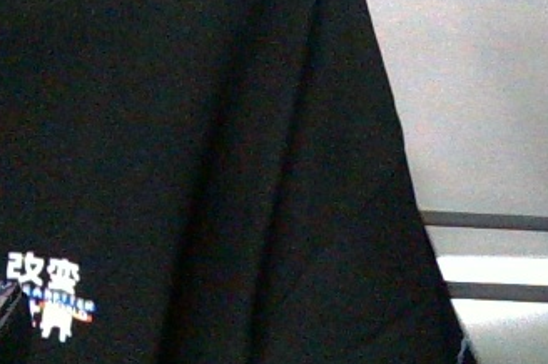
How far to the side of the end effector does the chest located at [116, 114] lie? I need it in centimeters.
For the chest located at [116, 114]: 5.5cm left.

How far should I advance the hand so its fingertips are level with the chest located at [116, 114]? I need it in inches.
Approximately 6.1in.

